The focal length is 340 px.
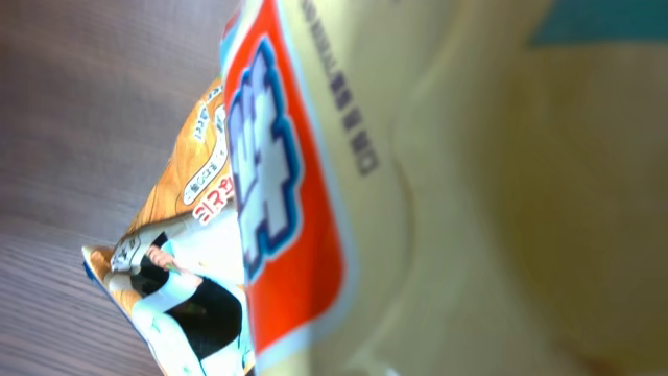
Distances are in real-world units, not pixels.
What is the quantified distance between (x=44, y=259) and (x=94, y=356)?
3.24 inches

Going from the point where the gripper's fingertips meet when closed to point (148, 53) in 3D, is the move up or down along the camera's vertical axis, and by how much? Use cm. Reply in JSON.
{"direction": "up", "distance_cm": 10.2}

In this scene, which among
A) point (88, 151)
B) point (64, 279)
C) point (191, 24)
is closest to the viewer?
point (191, 24)

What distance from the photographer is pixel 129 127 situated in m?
0.183

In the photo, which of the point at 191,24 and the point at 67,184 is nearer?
the point at 191,24

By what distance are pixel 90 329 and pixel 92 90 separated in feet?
0.545

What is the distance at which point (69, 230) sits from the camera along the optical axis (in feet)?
0.677

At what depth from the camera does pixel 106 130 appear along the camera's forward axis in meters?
0.184

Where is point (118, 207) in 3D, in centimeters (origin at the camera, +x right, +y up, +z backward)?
(-12.8, -1.1, -20.0)

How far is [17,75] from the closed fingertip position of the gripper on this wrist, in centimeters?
20.5

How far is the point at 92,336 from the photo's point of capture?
0.236 m

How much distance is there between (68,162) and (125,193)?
3.5 centimetres

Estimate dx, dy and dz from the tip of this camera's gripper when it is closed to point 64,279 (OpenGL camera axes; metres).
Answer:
(-0.176, -0.025, -0.124)

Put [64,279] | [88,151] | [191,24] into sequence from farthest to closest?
[64,279] > [88,151] > [191,24]

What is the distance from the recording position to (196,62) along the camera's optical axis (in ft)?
0.558

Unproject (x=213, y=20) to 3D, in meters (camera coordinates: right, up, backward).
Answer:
(-0.059, 0.082, -0.163)

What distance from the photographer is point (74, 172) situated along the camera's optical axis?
193 millimetres

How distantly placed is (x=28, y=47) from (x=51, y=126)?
0.040 metres

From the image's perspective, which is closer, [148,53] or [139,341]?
[148,53]

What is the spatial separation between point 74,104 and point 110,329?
0.504ft

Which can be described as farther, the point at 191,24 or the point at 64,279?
the point at 64,279

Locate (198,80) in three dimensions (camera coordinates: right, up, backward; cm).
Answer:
(-7.0, 5.6, -17.3)

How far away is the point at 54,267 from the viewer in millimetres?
216

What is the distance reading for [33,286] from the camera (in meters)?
0.222

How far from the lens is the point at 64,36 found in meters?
0.168

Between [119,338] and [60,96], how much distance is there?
6.51 inches
